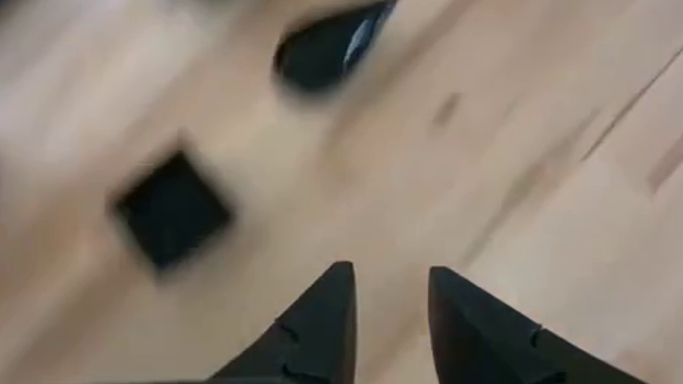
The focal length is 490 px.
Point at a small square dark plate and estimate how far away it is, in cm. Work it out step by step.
Location: (173, 211)
Edge pixels: (135, 241), (206, 184)
Size in pixels = √((206 - 135)² + (241 - 184)²) = 91 px
Real size ≈ 5.4 cm
Distance from the camera = focal length × real size / size in pixels = 490 × 5.4 / 91 = 29.1 cm
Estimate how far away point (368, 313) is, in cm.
29.7
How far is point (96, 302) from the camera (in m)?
0.31
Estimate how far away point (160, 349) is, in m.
0.30
